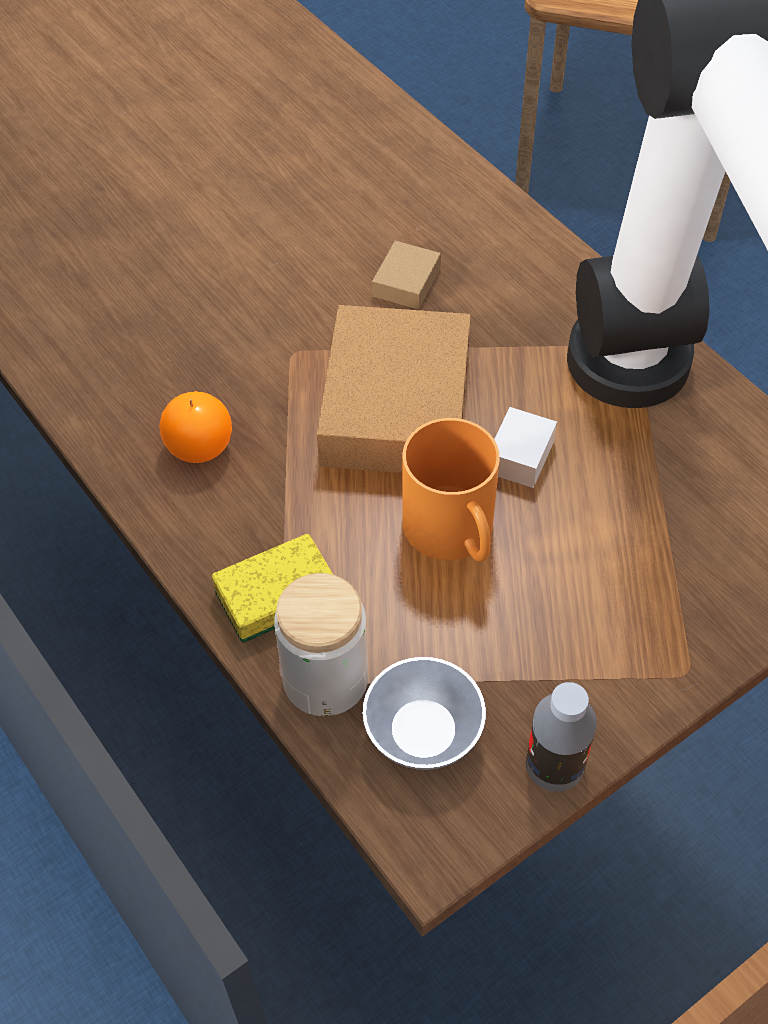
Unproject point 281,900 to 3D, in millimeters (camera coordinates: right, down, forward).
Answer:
(-144, 546, 1875)

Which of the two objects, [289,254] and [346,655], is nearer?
[346,655]

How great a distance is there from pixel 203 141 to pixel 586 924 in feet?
3.843

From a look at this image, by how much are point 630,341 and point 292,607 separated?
47.2 cm

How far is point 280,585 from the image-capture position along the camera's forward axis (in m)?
1.270

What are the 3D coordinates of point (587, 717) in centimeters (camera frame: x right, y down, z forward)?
(16.9, 17.1, 110.7)

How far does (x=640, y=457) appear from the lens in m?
1.395

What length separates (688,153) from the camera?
1.148 m

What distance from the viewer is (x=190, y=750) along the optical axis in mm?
2009

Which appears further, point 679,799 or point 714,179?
point 679,799

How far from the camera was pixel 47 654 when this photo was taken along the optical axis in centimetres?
210.6

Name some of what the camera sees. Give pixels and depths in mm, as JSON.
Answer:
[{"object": "bowl", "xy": [424, 713], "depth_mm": 1222}, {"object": "block", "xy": [524, 446], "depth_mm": 1363}]

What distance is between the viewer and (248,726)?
2.031 metres

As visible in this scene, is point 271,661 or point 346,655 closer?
point 346,655

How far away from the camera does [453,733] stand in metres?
1.210

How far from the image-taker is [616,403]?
1.427m

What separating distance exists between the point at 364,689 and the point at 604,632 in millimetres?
238

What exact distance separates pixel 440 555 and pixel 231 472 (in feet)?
0.791
